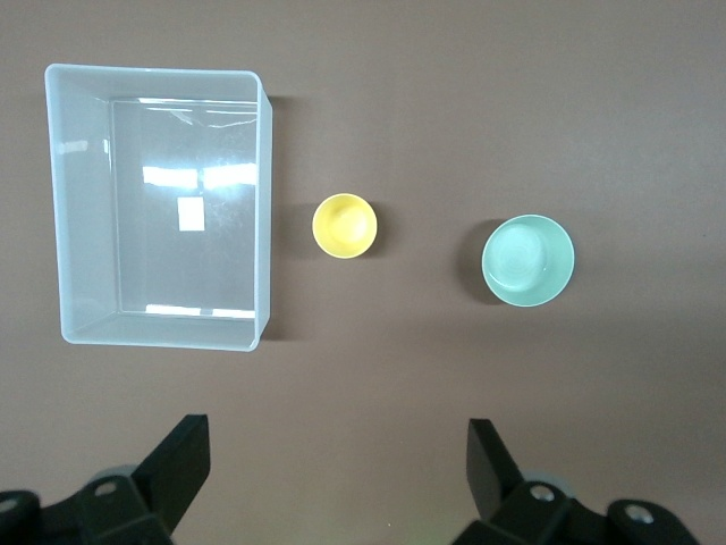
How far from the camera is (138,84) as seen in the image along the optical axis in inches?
20.88

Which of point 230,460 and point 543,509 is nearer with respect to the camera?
point 543,509

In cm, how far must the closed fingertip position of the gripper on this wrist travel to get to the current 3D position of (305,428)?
51.8

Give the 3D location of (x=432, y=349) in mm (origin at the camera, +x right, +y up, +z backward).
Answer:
(95, -103, -631)

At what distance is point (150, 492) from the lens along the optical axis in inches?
4.48

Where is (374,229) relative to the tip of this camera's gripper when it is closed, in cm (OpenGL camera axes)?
(2.1, 12.2, -39.0)

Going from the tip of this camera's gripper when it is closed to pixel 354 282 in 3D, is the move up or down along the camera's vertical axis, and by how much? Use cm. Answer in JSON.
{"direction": "up", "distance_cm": 5.6}

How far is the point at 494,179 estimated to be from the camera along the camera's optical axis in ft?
1.96

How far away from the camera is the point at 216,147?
1.944ft

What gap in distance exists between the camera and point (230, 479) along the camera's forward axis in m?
0.66

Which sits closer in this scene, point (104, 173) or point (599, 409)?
point (104, 173)

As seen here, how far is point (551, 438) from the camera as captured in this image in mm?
649

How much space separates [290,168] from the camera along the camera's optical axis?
23.53 inches

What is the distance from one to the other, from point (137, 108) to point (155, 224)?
0.15m

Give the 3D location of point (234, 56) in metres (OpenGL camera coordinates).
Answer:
(-0.175, 0.292, -0.577)

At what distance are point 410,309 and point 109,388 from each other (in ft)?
1.50

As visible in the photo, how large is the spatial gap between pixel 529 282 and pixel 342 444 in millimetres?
360

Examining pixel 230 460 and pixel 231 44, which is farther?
pixel 230 460

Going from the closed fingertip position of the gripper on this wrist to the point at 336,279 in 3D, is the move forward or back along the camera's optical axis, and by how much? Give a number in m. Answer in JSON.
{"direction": "forward", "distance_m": 0.454}

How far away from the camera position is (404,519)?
670 mm

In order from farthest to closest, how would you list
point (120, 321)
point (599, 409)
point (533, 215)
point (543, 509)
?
point (599, 409)
point (120, 321)
point (533, 215)
point (543, 509)

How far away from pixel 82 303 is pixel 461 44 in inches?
23.23

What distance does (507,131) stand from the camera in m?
0.59

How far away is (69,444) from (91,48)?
0.57 m

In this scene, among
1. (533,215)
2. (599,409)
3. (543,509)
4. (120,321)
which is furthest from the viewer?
(599,409)

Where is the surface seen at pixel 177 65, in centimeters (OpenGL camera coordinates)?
(-25.1, 28.2, -57.9)

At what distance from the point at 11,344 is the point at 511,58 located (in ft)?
2.65
